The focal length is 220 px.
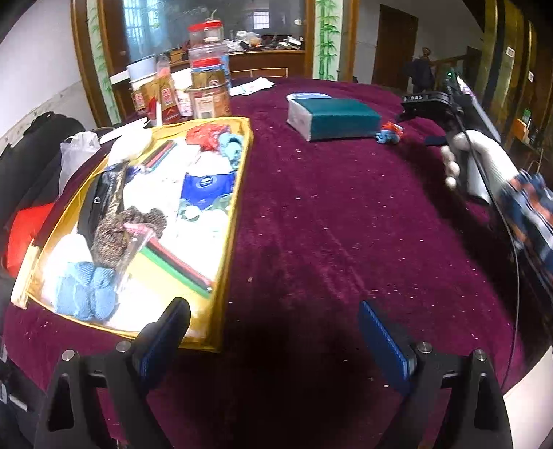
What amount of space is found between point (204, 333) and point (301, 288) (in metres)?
0.089

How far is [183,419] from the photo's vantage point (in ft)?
0.335

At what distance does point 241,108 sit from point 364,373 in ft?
1.702

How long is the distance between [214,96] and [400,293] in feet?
1.381

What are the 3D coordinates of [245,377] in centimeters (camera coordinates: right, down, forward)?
(-2.2, 10.7, 12.9)

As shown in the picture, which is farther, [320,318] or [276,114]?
[276,114]

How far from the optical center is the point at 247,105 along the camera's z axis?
471mm

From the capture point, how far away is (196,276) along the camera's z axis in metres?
0.162

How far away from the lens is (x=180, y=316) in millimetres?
93

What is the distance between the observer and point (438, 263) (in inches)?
7.56

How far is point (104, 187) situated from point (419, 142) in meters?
0.567

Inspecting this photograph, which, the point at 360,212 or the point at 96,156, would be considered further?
the point at 96,156

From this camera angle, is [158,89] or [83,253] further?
[158,89]

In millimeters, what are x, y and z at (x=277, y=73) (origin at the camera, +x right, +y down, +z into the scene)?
(11, -868, 1075)

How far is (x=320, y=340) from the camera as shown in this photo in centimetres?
14.9

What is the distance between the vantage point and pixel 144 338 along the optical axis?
0.220 feet

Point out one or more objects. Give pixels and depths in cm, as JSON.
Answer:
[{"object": "yellow tray", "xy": [228, 251], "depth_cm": 16.7}]

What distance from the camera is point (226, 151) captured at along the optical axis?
0.266m
